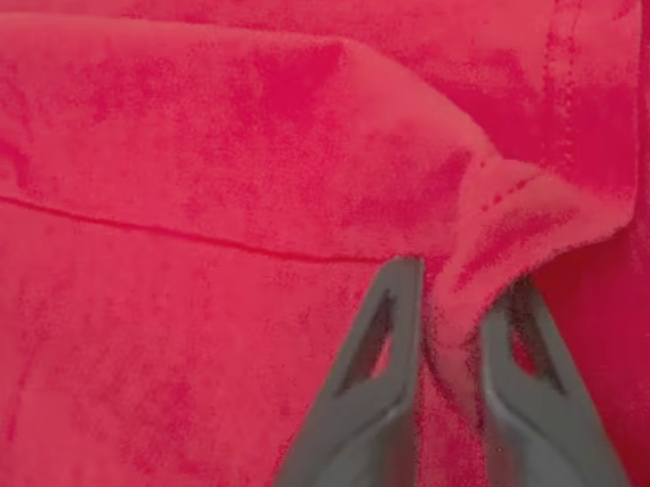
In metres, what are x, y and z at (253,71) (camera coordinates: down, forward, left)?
(-0.032, 0.149, 0.013)

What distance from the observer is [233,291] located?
14.6 centimetres

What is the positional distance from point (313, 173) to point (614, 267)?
0.055 metres

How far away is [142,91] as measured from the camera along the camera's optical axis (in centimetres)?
15.8

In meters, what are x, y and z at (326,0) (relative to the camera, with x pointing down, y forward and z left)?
(-0.052, 0.171, -0.001)

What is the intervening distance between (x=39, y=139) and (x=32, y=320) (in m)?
0.036

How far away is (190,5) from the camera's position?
0.178 m

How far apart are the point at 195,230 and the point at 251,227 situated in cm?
1.2

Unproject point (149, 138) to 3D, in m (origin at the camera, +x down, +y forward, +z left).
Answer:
(-0.020, 0.159, 0.033)

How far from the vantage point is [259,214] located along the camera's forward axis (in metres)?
0.148

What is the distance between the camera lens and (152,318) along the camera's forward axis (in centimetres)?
15.0

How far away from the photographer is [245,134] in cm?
15.1

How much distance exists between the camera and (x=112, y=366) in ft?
0.488

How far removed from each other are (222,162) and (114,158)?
23 mm

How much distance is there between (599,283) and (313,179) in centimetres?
5.4

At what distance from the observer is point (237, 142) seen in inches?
5.96

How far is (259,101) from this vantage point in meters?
0.149
